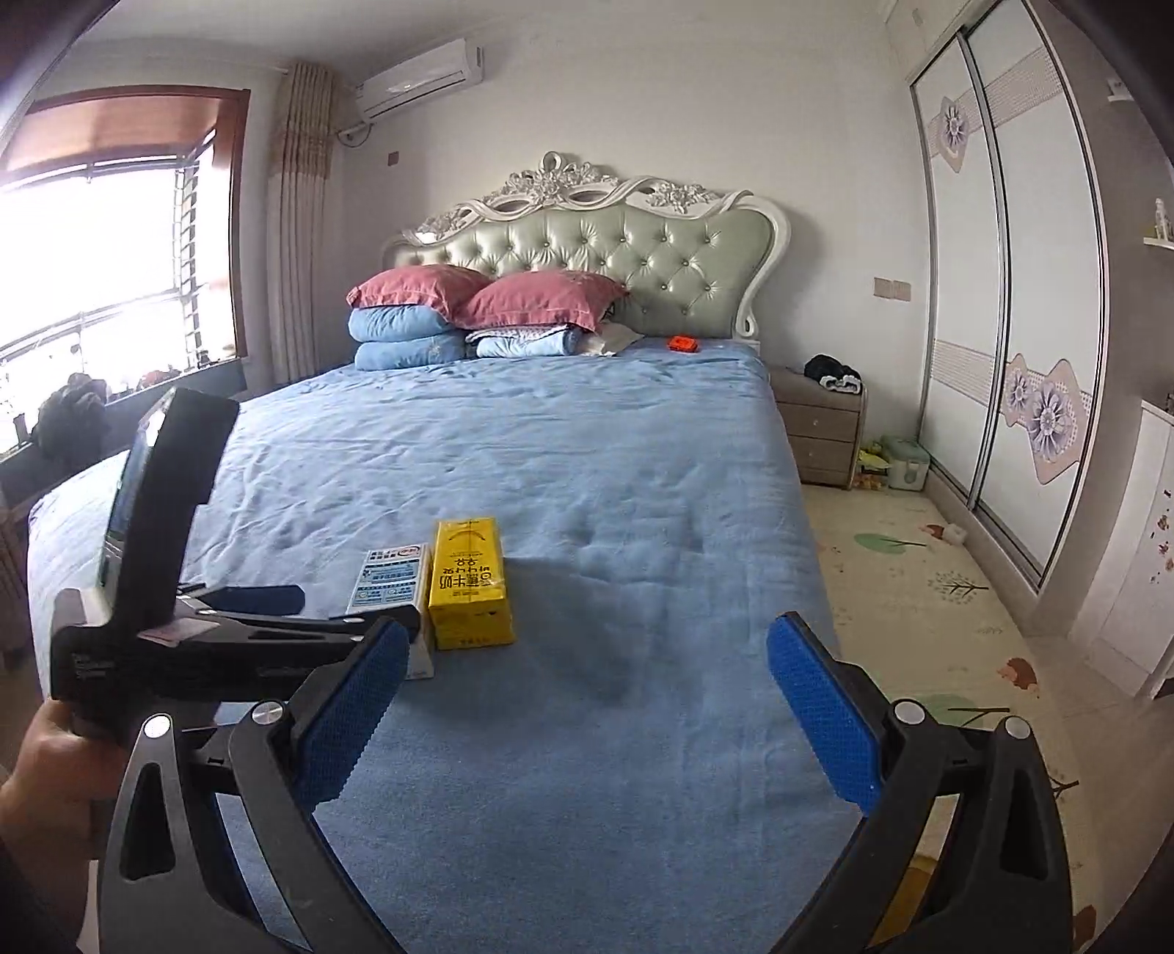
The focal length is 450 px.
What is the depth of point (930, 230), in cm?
134.8
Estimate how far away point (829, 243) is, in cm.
158.6
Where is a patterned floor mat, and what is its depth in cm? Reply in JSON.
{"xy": [918, 573], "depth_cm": 110.7}
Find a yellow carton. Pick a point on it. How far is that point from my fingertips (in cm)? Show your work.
Where the fingertips would meet: pixel (588, 617), depth ≈ 12.9 cm
Yellow carton: pixel (470, 588), depth ≈ 27.6 cm
Forward = object depth - fingertip depth = 27.6 - 12.9 = 14.7 cm
Right of the fingertips ≈ -7.3 cm
Down from the fingertips ≈ 2.4 cm
Straight-line distance = √(forward² + right² + down²) = √(14.7² + (-7.3)² + 2.4²) = 16.6 cm
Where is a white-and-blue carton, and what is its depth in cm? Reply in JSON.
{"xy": [389, 580], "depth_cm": 28.3}
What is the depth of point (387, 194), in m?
2.066
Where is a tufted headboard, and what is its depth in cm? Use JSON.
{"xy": [588, 243], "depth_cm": 184.1}
